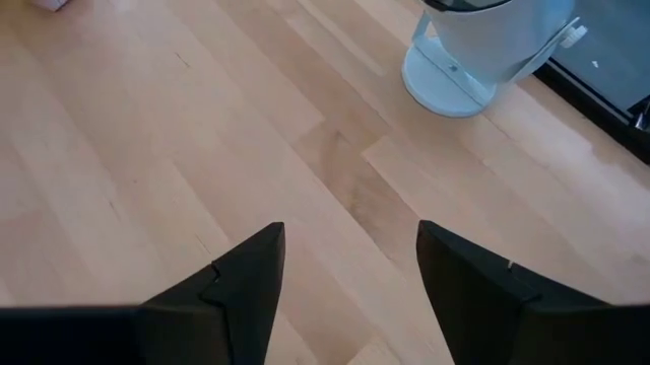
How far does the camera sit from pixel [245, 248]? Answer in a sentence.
It's about 8.4 centimetres away.
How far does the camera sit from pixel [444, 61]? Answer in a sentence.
It's about 35.7 centimetres away.
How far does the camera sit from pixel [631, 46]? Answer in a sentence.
It's about 42.0 centimetres away.
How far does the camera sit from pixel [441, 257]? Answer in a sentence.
It's about 8.8 centimetres away.
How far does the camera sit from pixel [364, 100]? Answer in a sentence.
It's about 34.1 centimetres away.
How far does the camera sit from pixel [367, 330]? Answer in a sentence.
It's about 25.0 centimetres away.
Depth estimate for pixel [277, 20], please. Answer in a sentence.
Pixel [277, 20] sits about 37.5 centimetres away.
